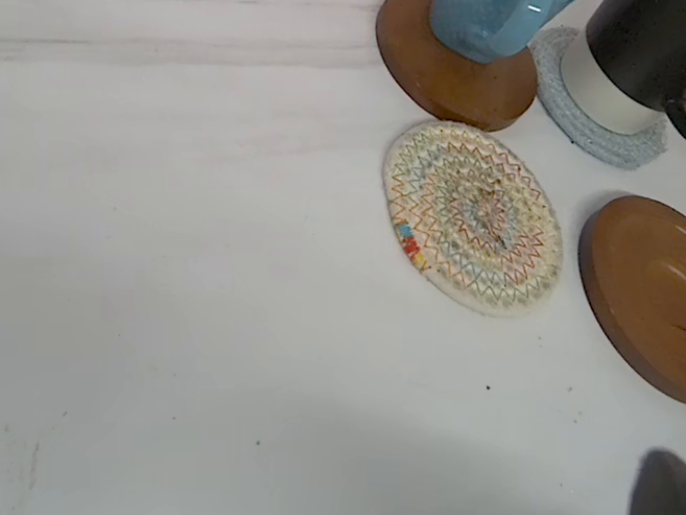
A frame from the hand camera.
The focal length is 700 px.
Q: the depth at the spot at pixel (286, 398)?
A: approx. 11.9 inches
Q: Which sits in front relative to the camera, the spot at pixel (604, 410) or the spot at pixel (37, 165)?
A: the spot at pixel (37, 165)
Q: Q: distance between the spot at pixel (181, 113) and the spot at pixel (37, 165)?
A: approx. 2.9 inches
Q: Which is closer to where the photo was taken from, the spot at pixel (181, 113) or the spot at pixel (563, 100)?
A: the spot at pixel (181, 113)
Q: Compute the depth of the spot at pixel (530, 481) in camera coordinates.
A: approx. 13.2 inches
Q: Is the separation between the spot at pixel (290, 23) and the camera under 7 inches?
A: no
